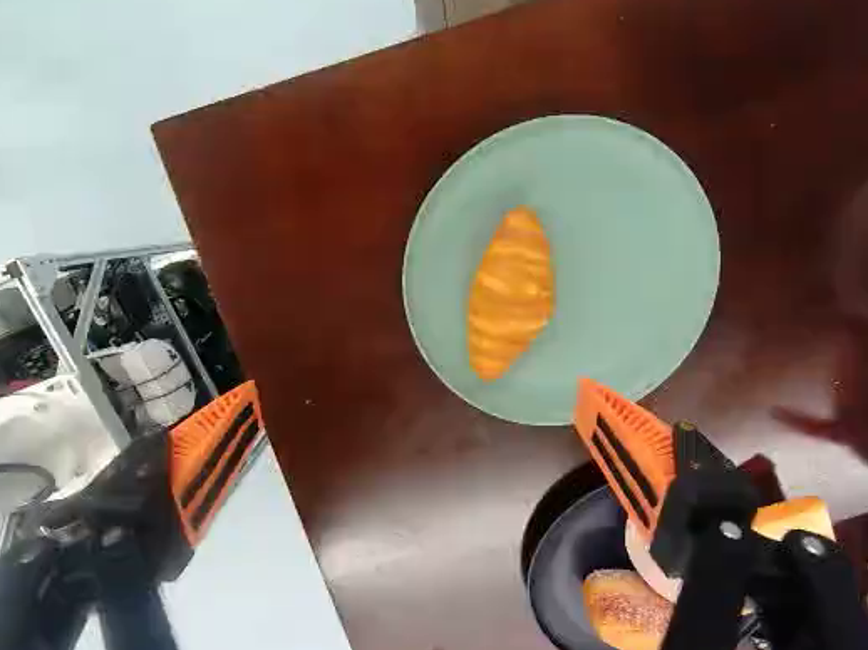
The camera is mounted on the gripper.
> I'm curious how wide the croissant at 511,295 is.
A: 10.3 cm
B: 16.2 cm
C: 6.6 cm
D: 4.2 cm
C
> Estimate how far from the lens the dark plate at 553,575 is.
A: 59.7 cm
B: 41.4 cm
B
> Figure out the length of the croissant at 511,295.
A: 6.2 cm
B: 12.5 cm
B
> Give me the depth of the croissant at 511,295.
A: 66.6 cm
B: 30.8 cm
B
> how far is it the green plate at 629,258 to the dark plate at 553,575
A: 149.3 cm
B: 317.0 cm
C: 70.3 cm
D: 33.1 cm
D
